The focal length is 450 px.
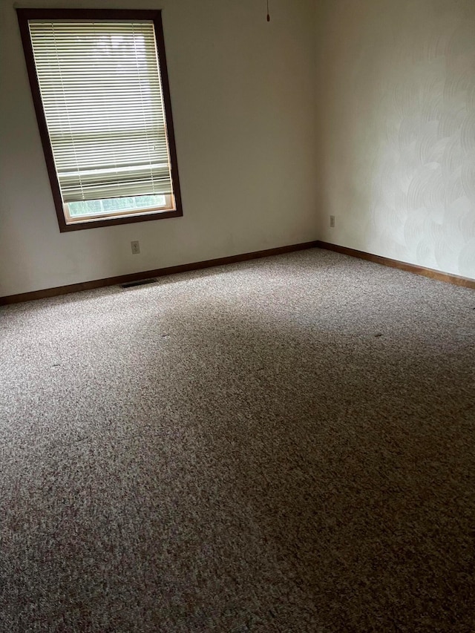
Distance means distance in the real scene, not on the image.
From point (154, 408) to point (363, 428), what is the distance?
3.05 ft

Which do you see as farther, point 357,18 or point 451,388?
point 357,18

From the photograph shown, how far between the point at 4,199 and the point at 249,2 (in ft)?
8.78

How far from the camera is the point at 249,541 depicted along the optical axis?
1330 mm

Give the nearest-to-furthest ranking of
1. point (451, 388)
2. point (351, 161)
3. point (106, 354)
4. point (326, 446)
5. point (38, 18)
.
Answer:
point (326, 446) → point (451, 388) → point (106, 354) → point (38, 18) → point (351, 161)

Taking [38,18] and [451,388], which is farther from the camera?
[38,18]

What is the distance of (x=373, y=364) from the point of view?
232 centimetres

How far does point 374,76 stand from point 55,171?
2.71 metres

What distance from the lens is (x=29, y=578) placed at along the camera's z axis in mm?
1264

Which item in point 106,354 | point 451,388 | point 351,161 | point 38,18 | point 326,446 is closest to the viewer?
point 326,446

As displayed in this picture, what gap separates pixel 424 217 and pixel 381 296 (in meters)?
0.78

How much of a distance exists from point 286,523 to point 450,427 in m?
0.81

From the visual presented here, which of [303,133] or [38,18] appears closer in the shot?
[38,18]

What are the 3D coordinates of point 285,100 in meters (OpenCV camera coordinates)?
(0.46, -2.06, 4.33)

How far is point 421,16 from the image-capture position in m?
3.16

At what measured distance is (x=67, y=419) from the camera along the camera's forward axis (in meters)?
2.06

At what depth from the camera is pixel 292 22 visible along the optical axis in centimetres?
416

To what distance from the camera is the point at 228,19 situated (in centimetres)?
391

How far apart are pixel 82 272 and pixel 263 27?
2.73 m

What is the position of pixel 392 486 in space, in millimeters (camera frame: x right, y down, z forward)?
(509, 559, 1493)

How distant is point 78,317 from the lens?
3354 mm

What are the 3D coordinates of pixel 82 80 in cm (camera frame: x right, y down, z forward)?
(-123, -188, 362)

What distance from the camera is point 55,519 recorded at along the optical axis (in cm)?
147
